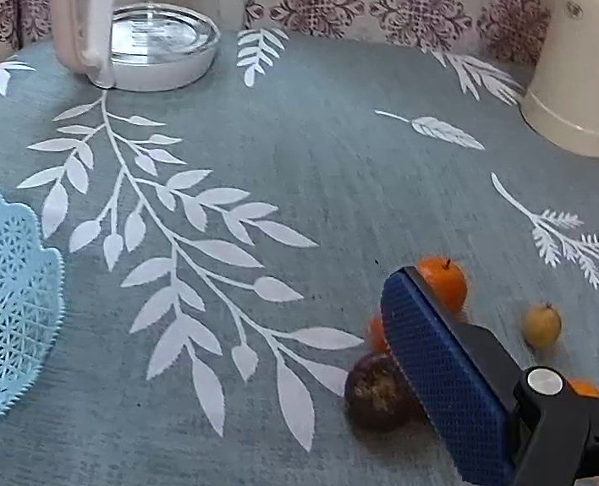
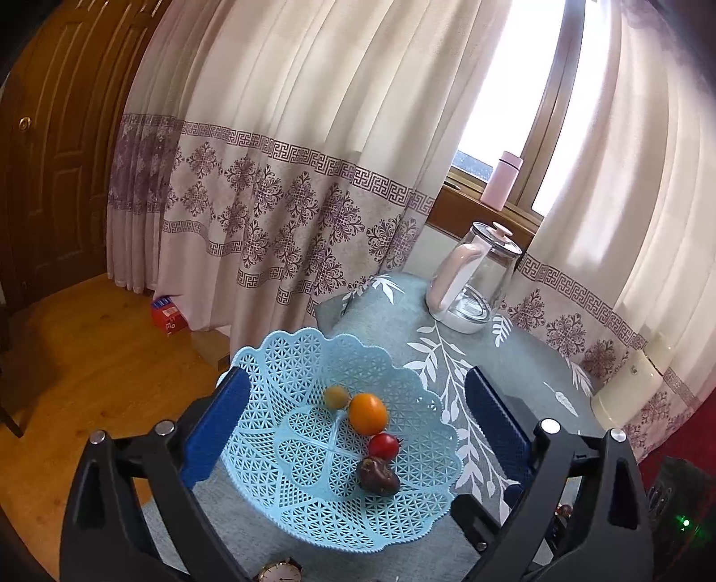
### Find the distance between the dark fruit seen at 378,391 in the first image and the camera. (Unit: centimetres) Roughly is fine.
25 centimeters

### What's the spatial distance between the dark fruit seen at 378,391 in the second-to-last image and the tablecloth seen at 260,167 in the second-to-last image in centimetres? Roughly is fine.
22 centimeters

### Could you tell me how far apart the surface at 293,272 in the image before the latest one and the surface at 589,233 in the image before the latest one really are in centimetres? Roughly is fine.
27 centimeters

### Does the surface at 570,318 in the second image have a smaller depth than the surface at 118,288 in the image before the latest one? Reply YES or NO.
NO

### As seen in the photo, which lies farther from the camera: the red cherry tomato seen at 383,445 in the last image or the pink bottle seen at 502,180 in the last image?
The pink bottle

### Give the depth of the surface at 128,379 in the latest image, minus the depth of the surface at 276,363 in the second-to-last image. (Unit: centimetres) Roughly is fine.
51 centimeters

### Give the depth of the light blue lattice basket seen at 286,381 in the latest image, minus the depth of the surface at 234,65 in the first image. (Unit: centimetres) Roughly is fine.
-28 centimeters

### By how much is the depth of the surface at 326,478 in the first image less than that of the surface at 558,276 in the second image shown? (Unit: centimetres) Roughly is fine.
34 centimeters

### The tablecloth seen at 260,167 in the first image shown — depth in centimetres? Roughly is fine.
40 centimeters

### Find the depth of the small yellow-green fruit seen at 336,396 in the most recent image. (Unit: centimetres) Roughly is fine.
26 centimeters

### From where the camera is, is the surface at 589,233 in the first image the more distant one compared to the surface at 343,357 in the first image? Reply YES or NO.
YES

